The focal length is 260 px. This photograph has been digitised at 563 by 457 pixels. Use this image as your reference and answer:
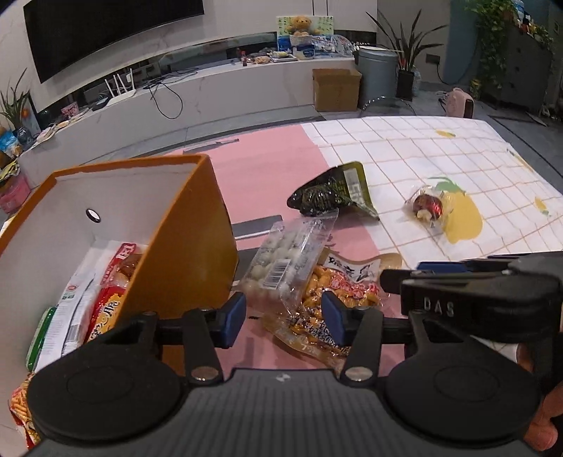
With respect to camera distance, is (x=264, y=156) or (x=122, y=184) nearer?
(x=122, y=184)

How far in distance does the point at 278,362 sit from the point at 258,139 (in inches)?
13.73

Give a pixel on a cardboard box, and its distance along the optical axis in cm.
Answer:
(336, 90), 134.2 cm

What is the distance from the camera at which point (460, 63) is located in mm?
1611

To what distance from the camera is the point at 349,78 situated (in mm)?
1284

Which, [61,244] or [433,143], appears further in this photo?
[433,143]

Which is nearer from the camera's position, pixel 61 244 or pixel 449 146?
pixel 61 244

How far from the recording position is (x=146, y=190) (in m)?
0.204

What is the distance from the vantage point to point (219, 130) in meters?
1.373

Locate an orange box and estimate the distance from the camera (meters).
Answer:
[183,225], 0.146 meters

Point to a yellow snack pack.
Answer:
(338, 292)

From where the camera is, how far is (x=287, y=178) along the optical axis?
33.6 cm

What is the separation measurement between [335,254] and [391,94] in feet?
5.057

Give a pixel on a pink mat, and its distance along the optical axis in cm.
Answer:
(267,169), 35.4 cm

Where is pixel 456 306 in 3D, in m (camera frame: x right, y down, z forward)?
(0.073, 0.030, 0.089)

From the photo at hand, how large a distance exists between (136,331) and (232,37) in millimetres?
1808

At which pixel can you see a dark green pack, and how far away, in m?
(334, 193), 0.274 m

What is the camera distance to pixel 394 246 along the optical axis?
25.0 centimetres

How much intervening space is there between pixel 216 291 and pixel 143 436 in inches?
6.50

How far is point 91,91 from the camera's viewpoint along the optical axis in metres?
1.228

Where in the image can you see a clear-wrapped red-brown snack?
(428, 207)

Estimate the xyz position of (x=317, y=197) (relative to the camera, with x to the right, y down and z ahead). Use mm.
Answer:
(36, -38, 271)

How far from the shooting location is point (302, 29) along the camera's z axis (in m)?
1.296
